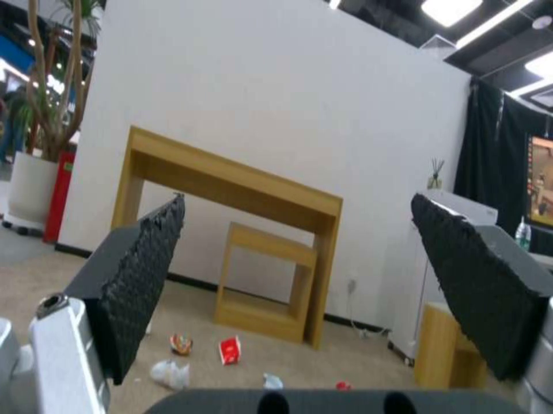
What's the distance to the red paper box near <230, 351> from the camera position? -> Somewhere near 129.0 centimetres.
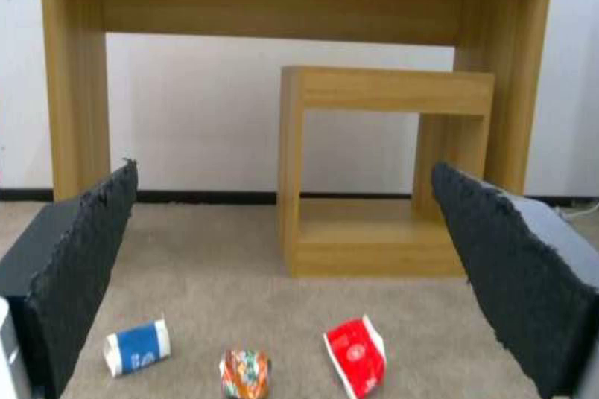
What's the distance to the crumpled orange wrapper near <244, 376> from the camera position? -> Somewhere near 64.4 centimetres.
